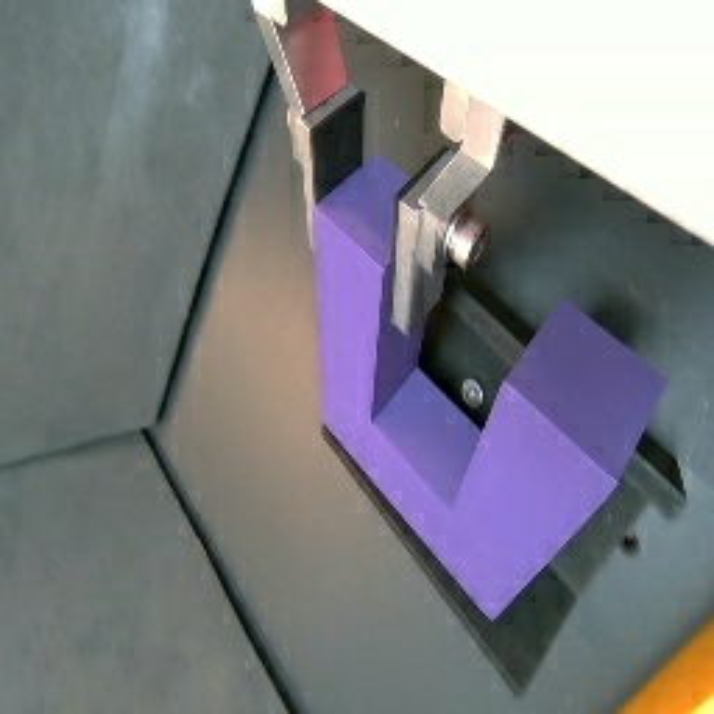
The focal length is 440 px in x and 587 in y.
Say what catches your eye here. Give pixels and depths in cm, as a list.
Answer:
- black holder [589,570]: 17.9 cm
- block [447,405]: 18.2 cm

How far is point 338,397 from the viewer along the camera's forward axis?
190 mm

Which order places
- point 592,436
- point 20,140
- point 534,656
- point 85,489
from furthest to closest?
point 85,489 → point 20,140 → point 534,656 → point 592,436

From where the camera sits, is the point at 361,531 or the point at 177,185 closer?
the point at 361,531

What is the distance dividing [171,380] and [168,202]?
0.111m

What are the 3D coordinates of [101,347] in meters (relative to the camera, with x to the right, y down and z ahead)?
(-0.187, -0.005, 0.327)

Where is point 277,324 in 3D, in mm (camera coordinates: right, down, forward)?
(-46, -15, 283)

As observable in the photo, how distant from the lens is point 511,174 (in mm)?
198

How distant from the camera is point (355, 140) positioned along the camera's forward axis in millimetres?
140

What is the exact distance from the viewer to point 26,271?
1.001 feet

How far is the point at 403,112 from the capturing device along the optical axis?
8.97 inches

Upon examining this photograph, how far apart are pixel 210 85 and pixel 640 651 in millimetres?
315

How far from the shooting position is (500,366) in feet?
0.647

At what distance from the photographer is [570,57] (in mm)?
60

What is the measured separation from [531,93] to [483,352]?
0.142 meters

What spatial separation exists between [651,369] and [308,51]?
0.112 m

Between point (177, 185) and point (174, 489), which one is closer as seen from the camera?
point (177, 185)

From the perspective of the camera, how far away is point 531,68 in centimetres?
6.5
